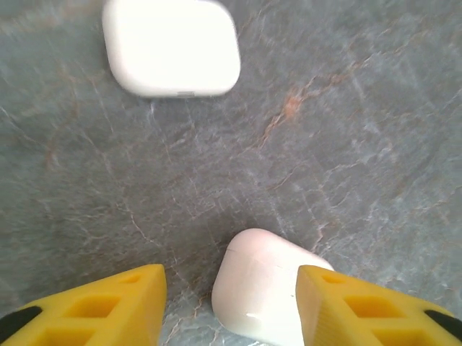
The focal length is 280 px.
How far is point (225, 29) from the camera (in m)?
0.131
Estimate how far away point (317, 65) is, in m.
0.180
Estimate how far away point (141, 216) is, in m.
0.120
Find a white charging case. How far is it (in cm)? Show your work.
Position in the image: (170, 47)
Edges: (106, 48), (237, 48)
Apparent span = 237 − 106 = 131 px
True span ≈ 5.8 cm
Depth = focal length × true span ÷ apparent span = 280 × 5.8 ÷ 131 = 12.4 cm
